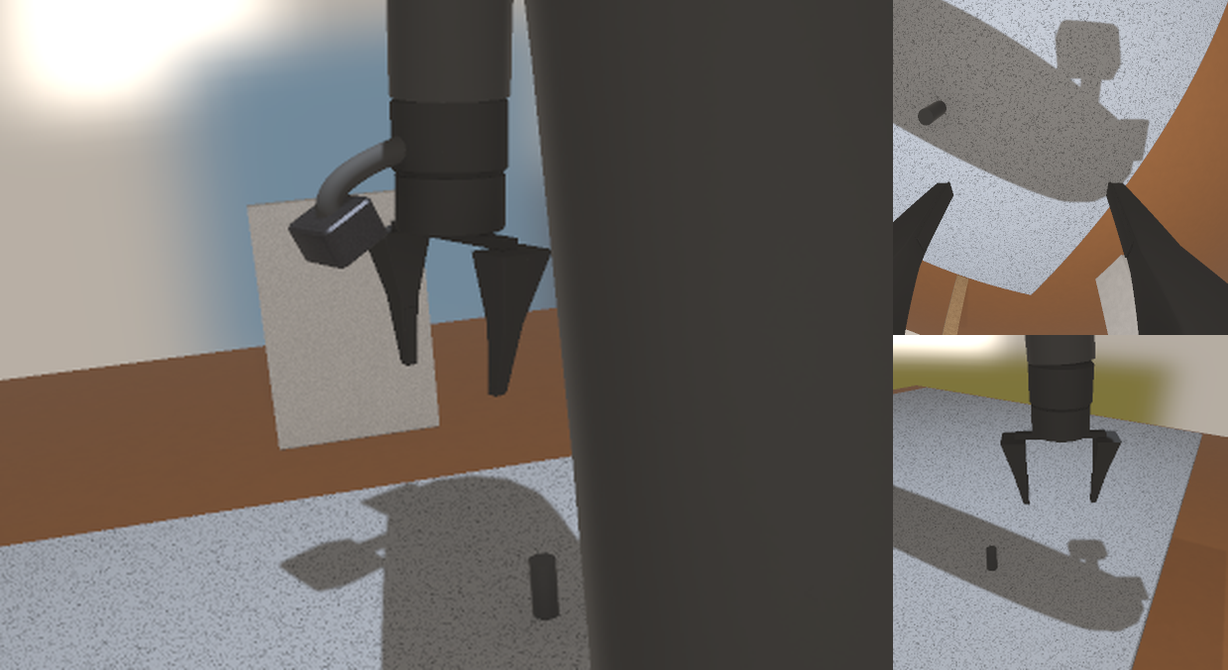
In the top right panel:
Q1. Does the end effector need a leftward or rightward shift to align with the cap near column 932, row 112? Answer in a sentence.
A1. To grasp the cap near column 932, row 112, the jaws have to slide left.

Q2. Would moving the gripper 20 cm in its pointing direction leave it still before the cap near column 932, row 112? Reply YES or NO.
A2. NO

